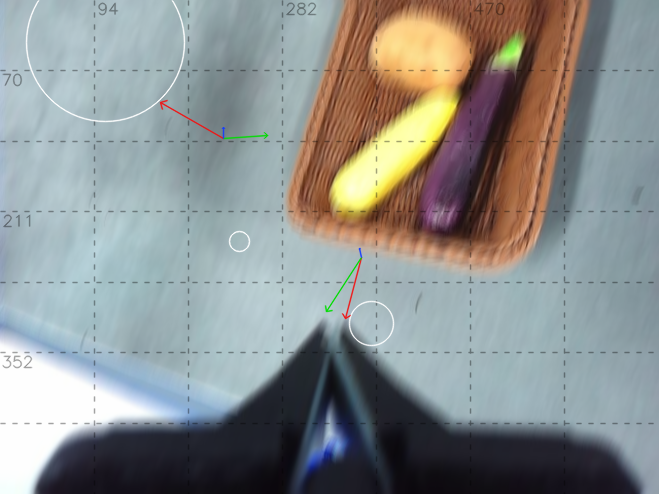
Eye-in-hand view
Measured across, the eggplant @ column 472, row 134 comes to 0.033 m.
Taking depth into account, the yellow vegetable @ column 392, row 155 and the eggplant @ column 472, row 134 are 0.062 m apart.
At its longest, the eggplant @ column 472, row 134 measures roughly 0.163 m.
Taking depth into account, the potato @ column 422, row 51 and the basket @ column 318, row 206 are 0.147 m apart.
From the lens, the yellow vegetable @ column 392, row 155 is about 0.370 m away.
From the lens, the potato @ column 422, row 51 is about 0.367 m away.
